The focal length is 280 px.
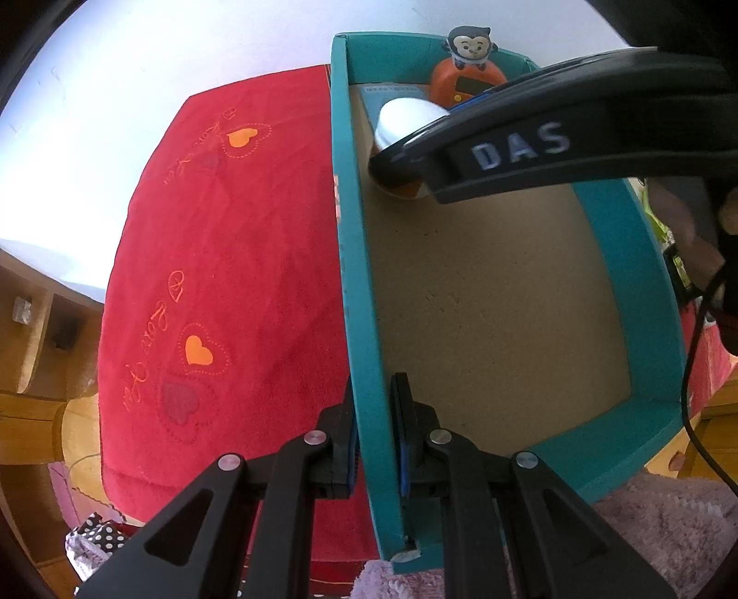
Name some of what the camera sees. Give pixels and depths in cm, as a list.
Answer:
- red cloth (222, 258): 14.4 cm
- teal box (369, 369): 8.1 cm

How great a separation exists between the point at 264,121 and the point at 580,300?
0.870ft

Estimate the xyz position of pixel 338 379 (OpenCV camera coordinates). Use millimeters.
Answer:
(-17, 34, 129)

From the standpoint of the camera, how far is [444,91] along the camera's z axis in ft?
0.548

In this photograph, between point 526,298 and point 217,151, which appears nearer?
point 526,298

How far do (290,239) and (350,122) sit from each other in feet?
0.233

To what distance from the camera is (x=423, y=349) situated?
0.134m

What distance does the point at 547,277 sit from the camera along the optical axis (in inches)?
5.77

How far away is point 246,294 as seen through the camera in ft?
0.457

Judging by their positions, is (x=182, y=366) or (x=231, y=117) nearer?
(x=182, y=366)

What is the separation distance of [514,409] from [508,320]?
0.159 feet

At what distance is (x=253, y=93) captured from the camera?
0.190 metres

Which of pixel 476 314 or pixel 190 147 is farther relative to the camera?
pixel 190 147

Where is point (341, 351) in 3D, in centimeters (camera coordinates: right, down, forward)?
(-1.5, 2.1, 13.3)

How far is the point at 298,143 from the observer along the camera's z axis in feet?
0.554

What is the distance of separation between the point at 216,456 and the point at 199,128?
259 mm

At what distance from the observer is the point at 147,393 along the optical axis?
0.398 ft

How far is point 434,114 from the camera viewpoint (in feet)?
0.347
